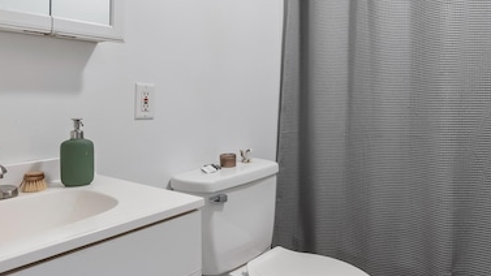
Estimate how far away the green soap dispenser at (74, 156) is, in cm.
96.3
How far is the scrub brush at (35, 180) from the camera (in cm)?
93.3
